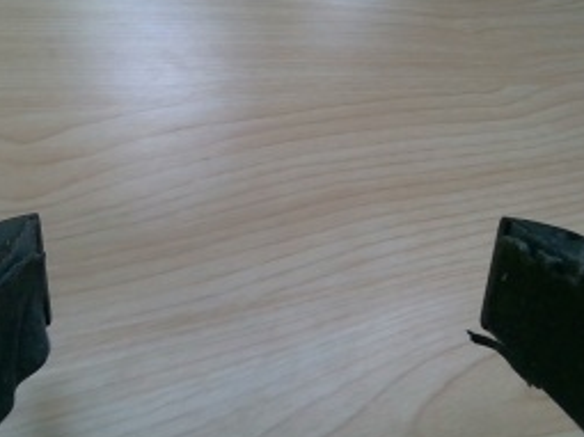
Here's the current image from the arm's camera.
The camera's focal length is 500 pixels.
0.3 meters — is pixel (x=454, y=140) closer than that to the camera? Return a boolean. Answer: true
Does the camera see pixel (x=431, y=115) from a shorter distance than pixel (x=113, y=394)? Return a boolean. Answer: false
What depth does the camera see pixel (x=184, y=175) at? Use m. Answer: 0.162
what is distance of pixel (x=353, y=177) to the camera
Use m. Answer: 0.185
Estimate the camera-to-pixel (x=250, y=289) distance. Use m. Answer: 0.141
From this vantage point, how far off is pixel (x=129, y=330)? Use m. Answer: 0.122
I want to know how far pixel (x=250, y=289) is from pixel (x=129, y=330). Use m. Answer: 0.036
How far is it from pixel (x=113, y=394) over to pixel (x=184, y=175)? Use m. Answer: 0.076
